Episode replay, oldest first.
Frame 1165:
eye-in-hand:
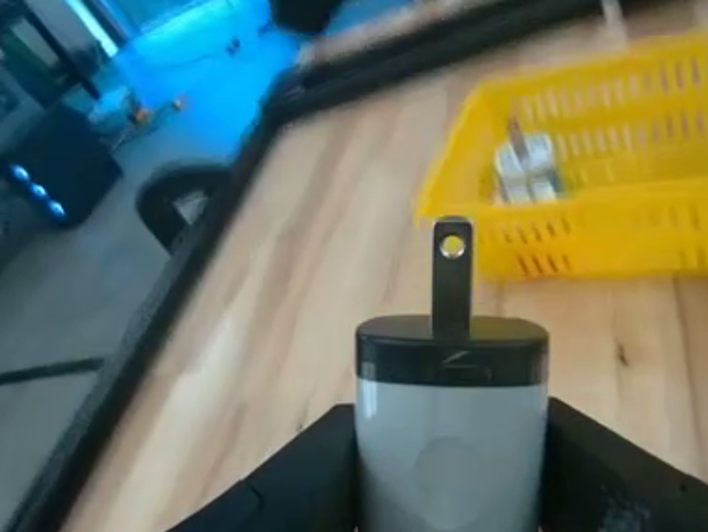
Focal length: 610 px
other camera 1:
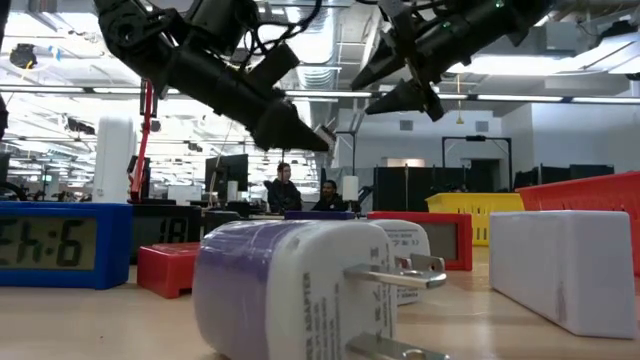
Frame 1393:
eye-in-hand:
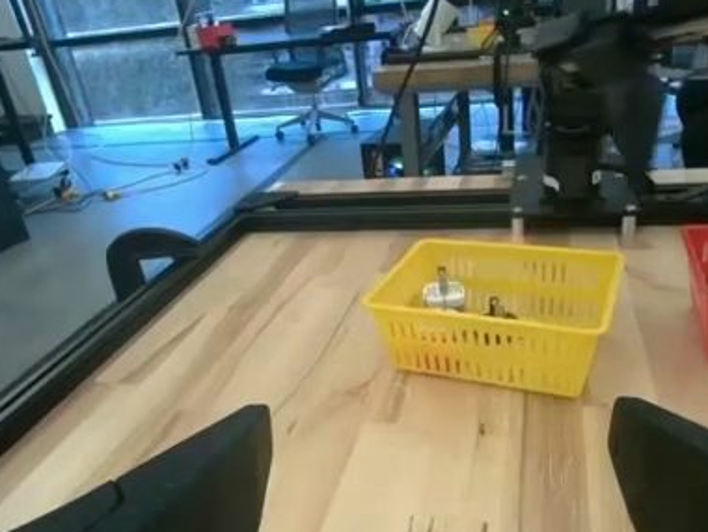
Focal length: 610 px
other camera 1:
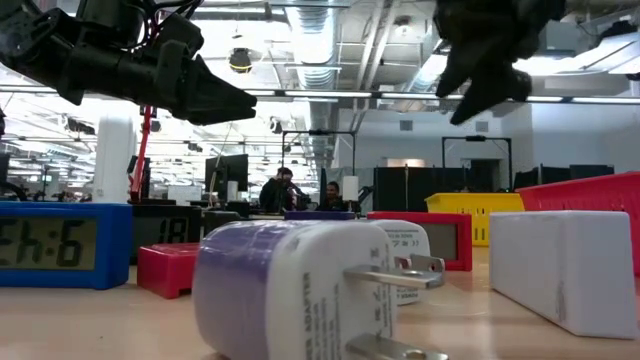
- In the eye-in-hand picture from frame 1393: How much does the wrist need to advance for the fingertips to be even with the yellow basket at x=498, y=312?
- Looks like 27.3cm.
